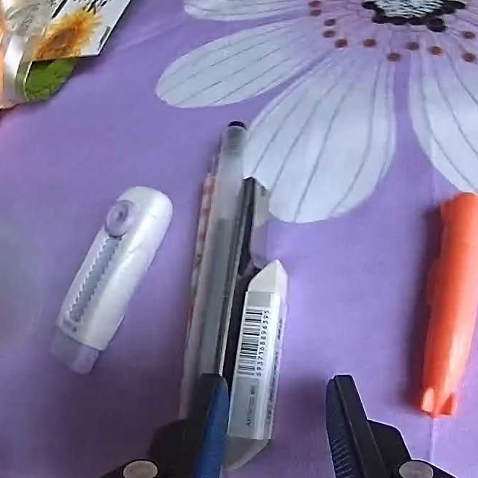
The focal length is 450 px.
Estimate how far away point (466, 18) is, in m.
0.163
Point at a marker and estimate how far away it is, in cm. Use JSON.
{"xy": [454, 301], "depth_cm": 11.9}
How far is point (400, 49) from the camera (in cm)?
16.9
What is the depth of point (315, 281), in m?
0.147
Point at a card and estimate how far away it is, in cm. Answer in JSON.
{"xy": [97, 5], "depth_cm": 23.7}
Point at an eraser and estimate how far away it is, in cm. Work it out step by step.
Location: (259, 352)
Edge pixels: (244, 464), (268, 263)
Span in pixels = √((268 − 244)² + (464 − 263)²) = 202 px
Physical span ≈ 6.4 cm
Depth = focal length × physical span ÷ span in pixels = 450 × 6.4 ÷ 202 = 14.3 cm
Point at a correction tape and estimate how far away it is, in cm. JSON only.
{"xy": [115, 279], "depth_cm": 16.2}
